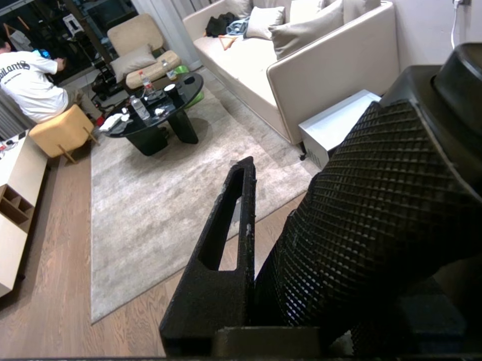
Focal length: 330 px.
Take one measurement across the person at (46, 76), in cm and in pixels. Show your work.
Real size ≈ 64.8 cm
Edge pixels: (17, 103), (64, 60)
Size in pixels = √((64 − 17)² + (103 − 60)²) = 64 px
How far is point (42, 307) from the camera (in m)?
2.133
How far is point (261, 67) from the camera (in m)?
2.354
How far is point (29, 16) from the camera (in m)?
4.286
